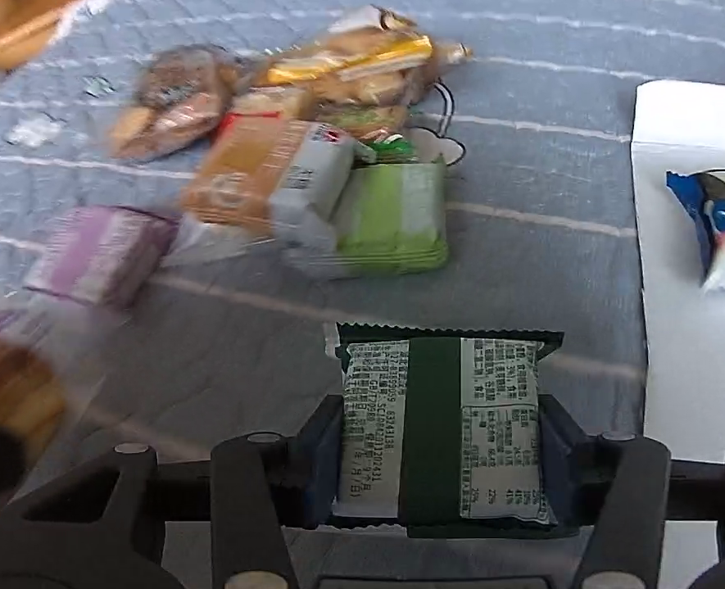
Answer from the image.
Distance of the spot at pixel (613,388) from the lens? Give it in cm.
17.8 cm
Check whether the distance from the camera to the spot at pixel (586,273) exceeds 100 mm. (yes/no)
yes
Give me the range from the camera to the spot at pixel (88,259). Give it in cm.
26.1 cm
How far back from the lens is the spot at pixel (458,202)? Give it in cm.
25.1 cm
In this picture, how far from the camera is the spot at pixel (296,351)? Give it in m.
0.214 m
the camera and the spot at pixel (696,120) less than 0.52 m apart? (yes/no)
yes
